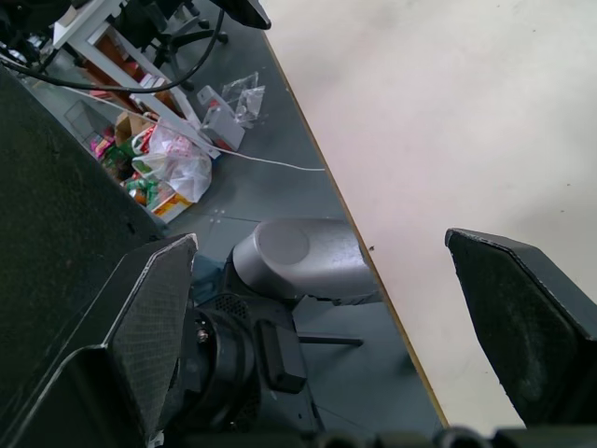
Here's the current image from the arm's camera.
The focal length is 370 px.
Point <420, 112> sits 0.22 meters from the camera.
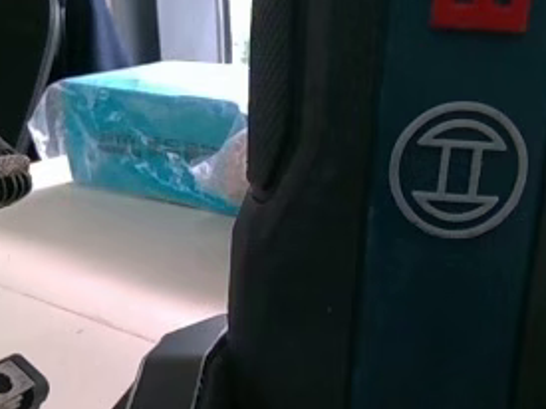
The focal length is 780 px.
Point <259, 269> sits 0.07 meters from the camera.
